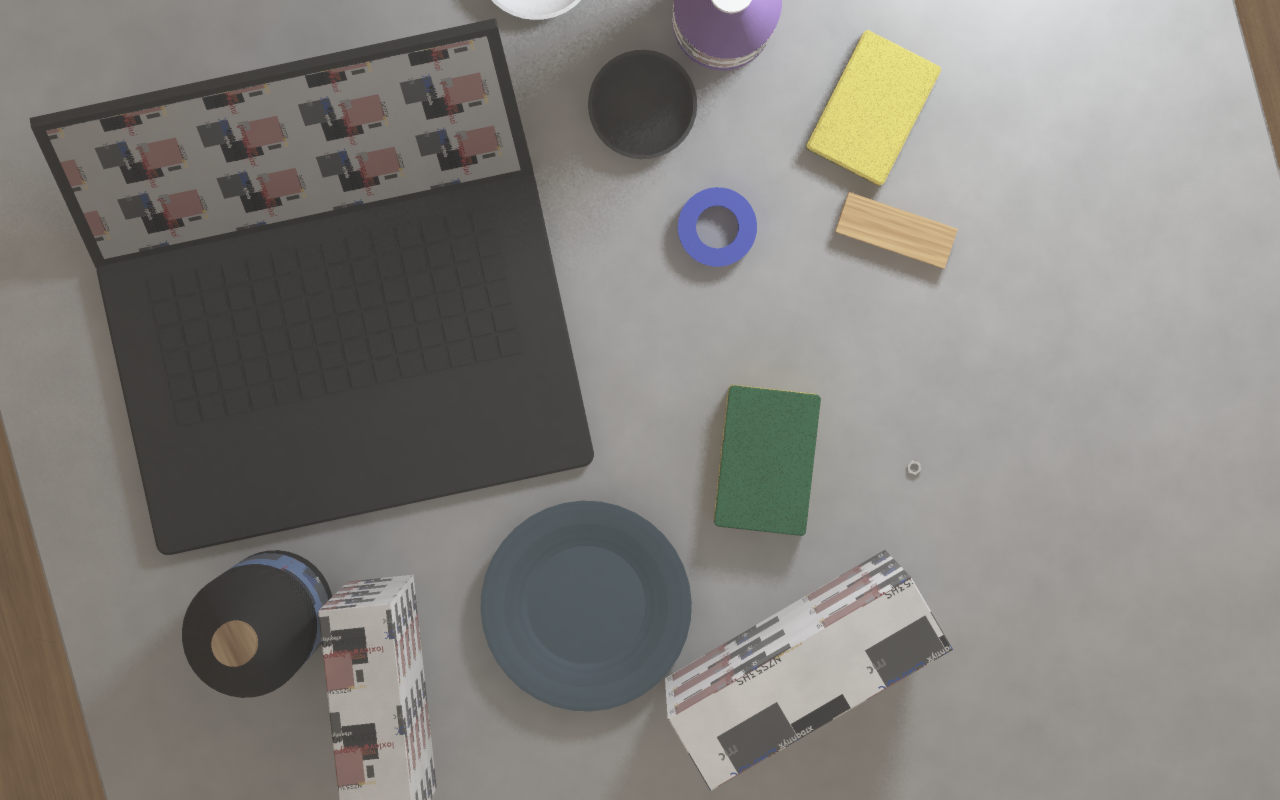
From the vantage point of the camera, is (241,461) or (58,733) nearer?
(241,461)

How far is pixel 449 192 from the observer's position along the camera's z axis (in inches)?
118.41

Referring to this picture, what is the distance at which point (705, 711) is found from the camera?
2.741m

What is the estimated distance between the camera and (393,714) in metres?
2.749

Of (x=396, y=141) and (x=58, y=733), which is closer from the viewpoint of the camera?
(x=396, y=141)

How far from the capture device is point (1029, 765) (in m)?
3.031

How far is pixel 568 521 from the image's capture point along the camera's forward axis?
3013mm

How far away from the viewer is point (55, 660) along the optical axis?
3931 millimetres

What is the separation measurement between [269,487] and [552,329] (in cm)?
24.3

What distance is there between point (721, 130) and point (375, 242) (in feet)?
0.893

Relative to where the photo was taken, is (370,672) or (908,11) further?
(908,11)

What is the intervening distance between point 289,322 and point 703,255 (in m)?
0.313

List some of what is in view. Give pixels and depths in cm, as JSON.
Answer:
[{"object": "plate", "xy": [586, 606], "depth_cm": 302.4}, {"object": "bottle", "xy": [255, 623], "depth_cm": 274.4}]

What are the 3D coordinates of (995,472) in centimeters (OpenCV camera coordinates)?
(26.7, 5.4, 302.5)

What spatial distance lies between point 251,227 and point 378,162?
0.386 ft

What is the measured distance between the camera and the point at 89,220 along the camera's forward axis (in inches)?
116.10

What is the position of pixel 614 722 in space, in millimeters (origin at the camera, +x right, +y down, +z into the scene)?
(-19, 243, 3030)

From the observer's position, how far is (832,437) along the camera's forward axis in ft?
9.923
